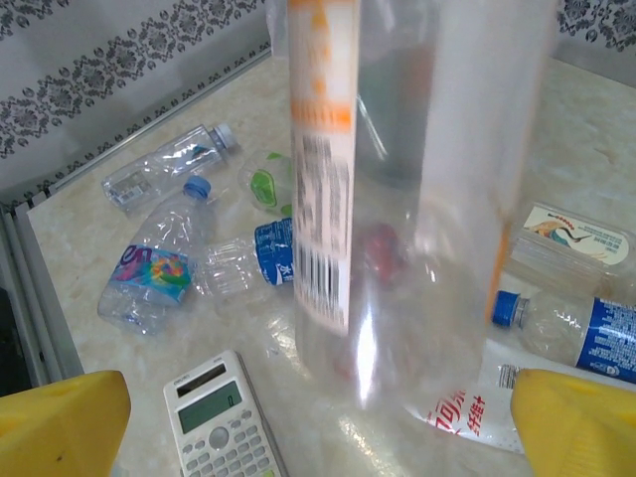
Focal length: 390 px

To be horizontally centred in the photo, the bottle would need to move right.
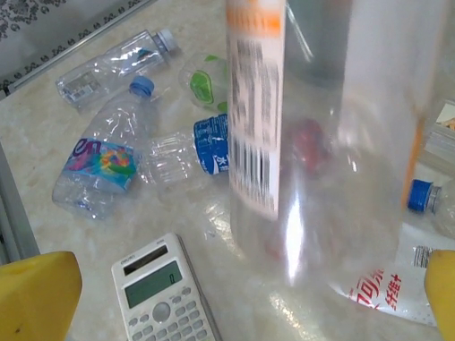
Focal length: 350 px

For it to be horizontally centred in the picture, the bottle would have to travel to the right.
